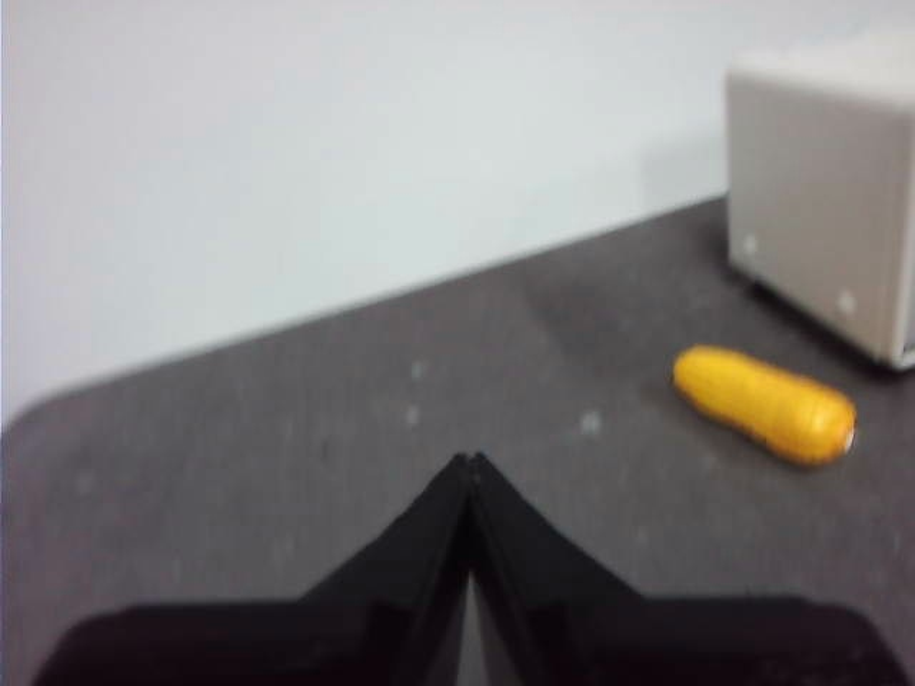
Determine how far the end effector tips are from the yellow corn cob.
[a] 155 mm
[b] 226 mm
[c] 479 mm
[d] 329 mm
d
